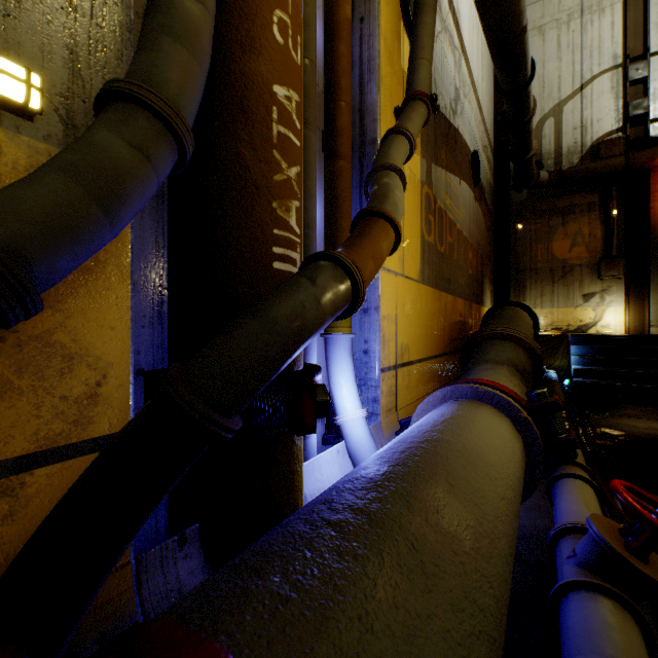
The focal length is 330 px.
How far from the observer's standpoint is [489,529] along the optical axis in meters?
1.19

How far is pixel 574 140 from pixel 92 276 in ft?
44.6

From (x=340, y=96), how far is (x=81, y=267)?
264cm

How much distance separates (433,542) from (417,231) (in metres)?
4.02

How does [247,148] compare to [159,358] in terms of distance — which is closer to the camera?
[247,148]

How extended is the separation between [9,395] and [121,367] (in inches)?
12.9

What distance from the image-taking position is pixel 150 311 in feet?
6.04

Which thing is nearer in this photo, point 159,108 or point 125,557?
point 159,108

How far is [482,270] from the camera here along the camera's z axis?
30.1 ft

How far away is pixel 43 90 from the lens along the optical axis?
109 centimetres

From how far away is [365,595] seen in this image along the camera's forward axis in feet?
2.35

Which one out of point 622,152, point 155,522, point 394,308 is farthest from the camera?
point 622,152

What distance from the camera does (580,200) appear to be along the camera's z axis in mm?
10117

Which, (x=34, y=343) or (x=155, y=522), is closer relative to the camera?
(x=34, y=343)

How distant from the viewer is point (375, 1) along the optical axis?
337 centimetres

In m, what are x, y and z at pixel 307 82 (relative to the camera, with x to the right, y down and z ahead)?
(-0.15, -1.80, 2.40)

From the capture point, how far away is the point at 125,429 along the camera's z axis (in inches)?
40.8

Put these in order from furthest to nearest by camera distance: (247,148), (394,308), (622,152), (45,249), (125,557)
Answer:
(622,152)
(394,308)
(247,148)
(125,557)
(45,249)

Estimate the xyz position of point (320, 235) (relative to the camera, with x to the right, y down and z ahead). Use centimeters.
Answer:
(-9, -92, 325)

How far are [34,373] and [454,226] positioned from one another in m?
6.51

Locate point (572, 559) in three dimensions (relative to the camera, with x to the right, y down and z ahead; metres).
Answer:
(1.09, 1.03, 1.47)

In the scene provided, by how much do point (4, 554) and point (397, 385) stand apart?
10.7 ft

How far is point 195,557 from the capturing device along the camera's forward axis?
1.53 metres
